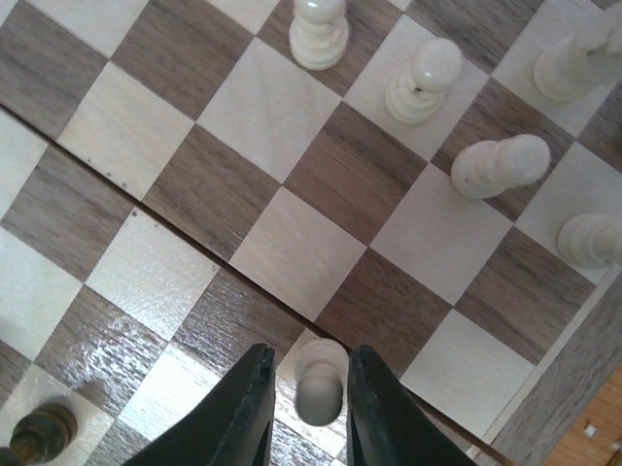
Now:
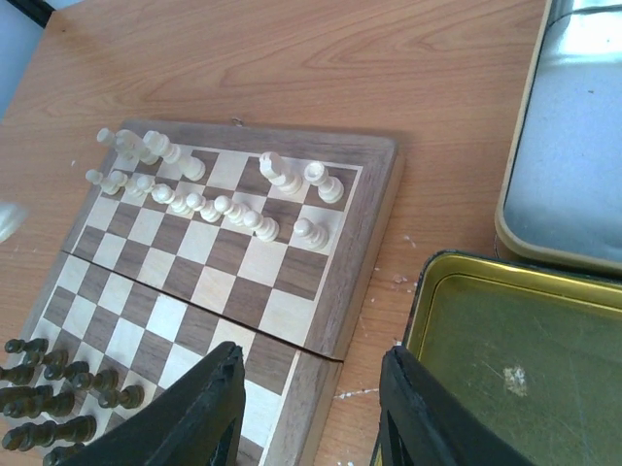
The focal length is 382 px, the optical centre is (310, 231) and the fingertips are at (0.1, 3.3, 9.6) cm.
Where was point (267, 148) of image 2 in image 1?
out of view
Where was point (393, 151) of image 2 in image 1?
out of view
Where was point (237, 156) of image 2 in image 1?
out of view
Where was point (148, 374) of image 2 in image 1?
[90, 388]
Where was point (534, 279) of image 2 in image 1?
out of view
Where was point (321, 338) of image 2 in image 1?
[530, 440]
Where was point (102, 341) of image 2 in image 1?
out of view
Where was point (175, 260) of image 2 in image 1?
[192, 136]
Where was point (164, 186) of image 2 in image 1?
out of view
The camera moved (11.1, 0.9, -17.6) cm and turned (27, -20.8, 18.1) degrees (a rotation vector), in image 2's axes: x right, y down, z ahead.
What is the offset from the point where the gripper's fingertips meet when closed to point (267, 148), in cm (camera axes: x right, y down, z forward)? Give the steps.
Same point in image 1: out of view, so can't triangulate
Depth by eye: about 28.9 cm
Right of the camera = (x - centre x) * depth / focal length = (267 - 310) * 28.9 / 382 = -3.3 cm
Down from the camera = (y - centre y) * depth / focal length = (148 - 231) * 28.9 / 382 = -6.3 cm
Offset = (right, down, depth) - fingertips = (-3.3, -6.3, 28.9) - (0.1, 3.3, 9.6) = (-3.4, -9.6, 19.3) cm
Between the fingers? no
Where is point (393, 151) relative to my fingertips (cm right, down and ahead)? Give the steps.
Same point in image 1: out of view, so can't triangulate
Depth by eye: about 24.4 cm
Right of the camera = (x - centre x) * depth / focal length = (393 - 310) * 24.4 / 382 = 5.3 cm
Down from the camera = (y - centre y) * depth / focal length = (151 - 231) * 24.4 / 382 = -5.1 cm
Offset = (right, down, depth) - fingertips = (5.3, -5.1, 24.4) - (0.1, 3.3, 9.6) = (5.2, -8.4, 14.8) cm
Between the fingers? no
